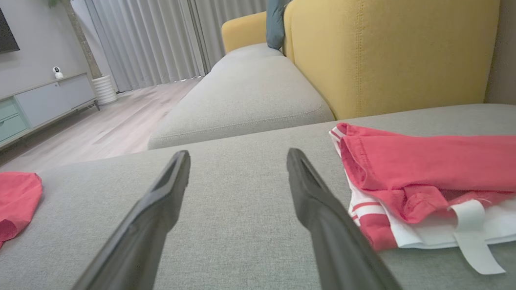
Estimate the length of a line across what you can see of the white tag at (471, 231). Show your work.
Actual span ≈ 5.2 cm
Endpoints: (462, 203), (486, 274)
Apparent span = √((486 − 462)² + (274 − 203)²) = 75 px
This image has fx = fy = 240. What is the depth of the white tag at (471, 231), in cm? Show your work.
Distance = focal length × actual span / apparent span = 240 × 5.2 / 75 = 16.6 cm
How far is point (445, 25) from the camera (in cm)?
45.8
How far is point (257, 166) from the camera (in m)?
0.344
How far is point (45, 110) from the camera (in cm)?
229.6
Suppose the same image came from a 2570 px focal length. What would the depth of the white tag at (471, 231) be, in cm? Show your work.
Distance = focal length × actual span / apparent span = 2570 × 5.2 / 75 = 178.2 cm
